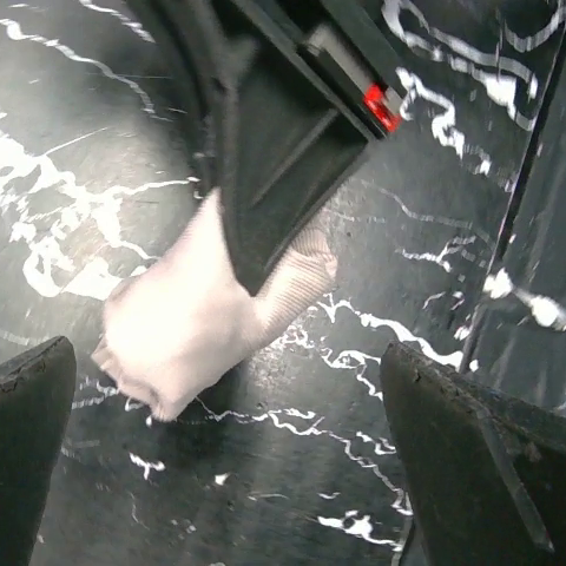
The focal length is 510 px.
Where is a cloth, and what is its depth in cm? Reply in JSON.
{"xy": [186, 323], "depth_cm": 18.0}
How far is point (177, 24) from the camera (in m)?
0.173
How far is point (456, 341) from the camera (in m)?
0.262
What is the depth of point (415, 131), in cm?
26.7
